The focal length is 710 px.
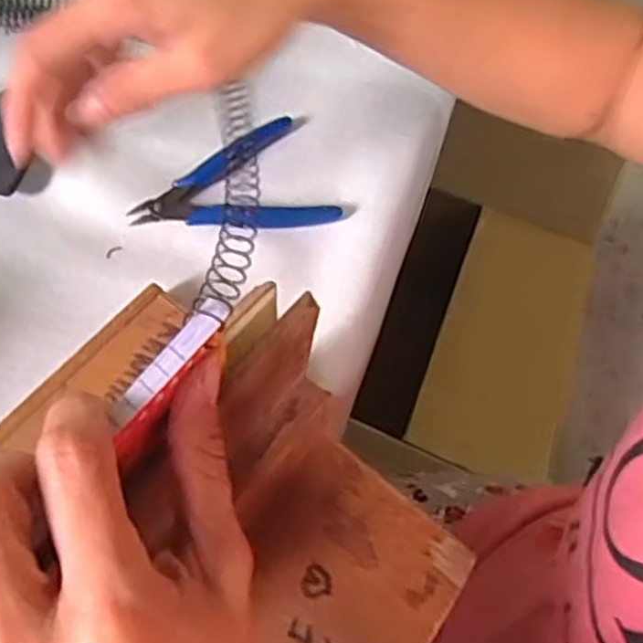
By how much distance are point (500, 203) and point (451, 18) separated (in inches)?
32.49

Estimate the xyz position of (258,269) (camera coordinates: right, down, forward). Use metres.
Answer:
(-0.037, -0.031, 0.409)

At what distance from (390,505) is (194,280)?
15.5 centimetres

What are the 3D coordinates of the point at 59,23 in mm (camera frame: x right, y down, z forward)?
(-92, -105, 229)

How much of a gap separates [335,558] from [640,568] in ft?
0.38

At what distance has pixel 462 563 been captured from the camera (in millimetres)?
337

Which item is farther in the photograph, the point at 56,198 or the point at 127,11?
the point at 56,198

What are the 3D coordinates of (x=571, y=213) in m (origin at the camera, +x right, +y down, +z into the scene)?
(0.362, -0.165, 1.087)

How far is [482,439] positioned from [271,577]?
100.3 cm

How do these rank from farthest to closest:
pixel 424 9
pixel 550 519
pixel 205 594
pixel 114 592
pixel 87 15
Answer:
pixel 550 519
pixel 424 9
pixel 87 15
pixel 205 594
pixel 114 592

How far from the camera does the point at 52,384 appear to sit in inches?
13.79

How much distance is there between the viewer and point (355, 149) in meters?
0.46

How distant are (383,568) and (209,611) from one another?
15.0 centimetres

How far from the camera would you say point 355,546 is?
33.5 centimetres

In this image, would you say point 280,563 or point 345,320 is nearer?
point 280,563

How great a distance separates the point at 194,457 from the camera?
0.691 ft

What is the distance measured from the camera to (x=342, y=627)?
0.32 metres

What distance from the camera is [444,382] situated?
4.163 feet

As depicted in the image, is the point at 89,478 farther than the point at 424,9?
No

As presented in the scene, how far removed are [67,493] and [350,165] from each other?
0.32 metres

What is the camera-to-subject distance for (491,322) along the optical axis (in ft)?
4.15

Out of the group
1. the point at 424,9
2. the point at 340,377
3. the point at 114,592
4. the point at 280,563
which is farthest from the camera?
the point at 340,377

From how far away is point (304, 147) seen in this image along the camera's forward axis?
45.8cm
